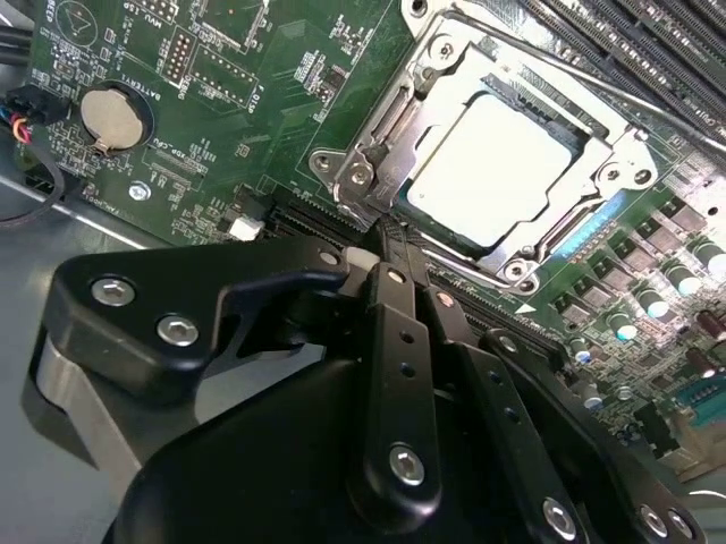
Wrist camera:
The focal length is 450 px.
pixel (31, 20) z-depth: 14.7 cm
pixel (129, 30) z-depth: 13.5 cm
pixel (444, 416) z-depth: 8.7 cm
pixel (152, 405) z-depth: 6.8 cm
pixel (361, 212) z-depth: 16.2 cm
